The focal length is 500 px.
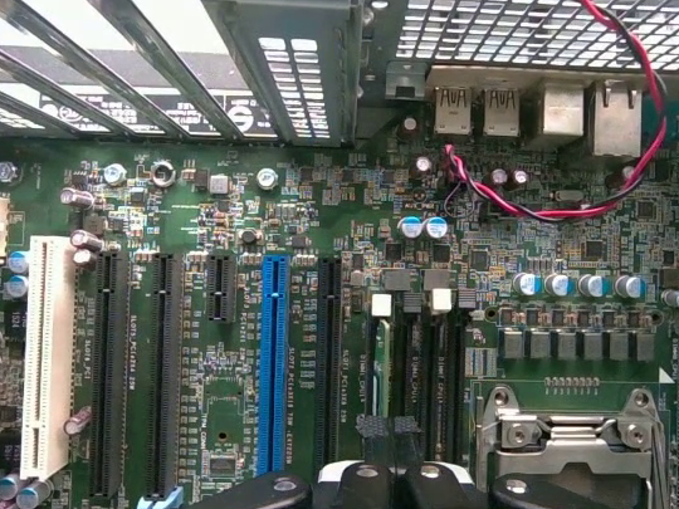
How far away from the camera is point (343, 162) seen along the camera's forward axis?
0.634ft

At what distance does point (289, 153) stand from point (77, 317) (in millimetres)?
102

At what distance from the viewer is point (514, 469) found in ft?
0.599

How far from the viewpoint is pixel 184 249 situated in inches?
7.63

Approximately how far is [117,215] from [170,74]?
0.087 metres

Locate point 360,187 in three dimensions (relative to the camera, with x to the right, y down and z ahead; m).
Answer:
(0.008, -0.026, 0.193)

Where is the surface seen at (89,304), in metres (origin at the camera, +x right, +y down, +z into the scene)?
(-0.095, 0.019, 0.194)

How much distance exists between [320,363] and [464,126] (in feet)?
0.337

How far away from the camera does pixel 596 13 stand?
0.288ft

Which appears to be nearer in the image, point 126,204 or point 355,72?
point 355,72

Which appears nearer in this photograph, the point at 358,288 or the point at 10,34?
the point at 10,34

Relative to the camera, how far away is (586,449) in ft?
0.599

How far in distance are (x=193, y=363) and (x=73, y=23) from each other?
128mm

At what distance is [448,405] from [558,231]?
0.081 meters

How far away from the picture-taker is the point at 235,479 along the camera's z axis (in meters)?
0.192

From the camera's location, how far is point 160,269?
0.186 metres

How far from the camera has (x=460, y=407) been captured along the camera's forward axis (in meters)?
0.187

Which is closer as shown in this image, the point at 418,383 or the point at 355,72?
the point at 355,72

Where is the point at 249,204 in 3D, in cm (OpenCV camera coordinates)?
(-3.5, -2.0, 19.4)

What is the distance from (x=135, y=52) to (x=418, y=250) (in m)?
0.119

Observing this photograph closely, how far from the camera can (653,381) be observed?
0.622ft
